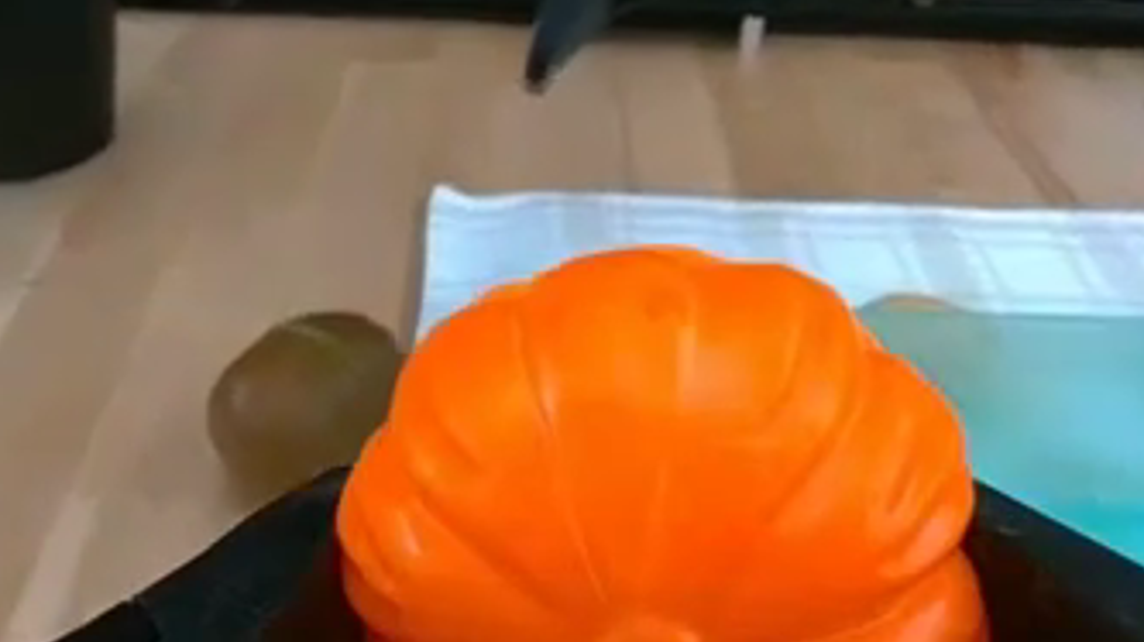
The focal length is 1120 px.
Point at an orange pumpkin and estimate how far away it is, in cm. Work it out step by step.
Pixel: (661, 595)
Endpoints: (352, 608), (963, 539)
Size in pixels = √((963 − 352)² + (608 − 539)²) = 615 px
Actual size ≈ 4.6 cm
Distance = focal length × actual size ÷ size in pixels = 1120 × 4.6 ÷ 615 = 8.4 cm
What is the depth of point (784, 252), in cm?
45.9
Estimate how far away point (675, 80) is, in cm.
59.0
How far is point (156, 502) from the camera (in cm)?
33.8
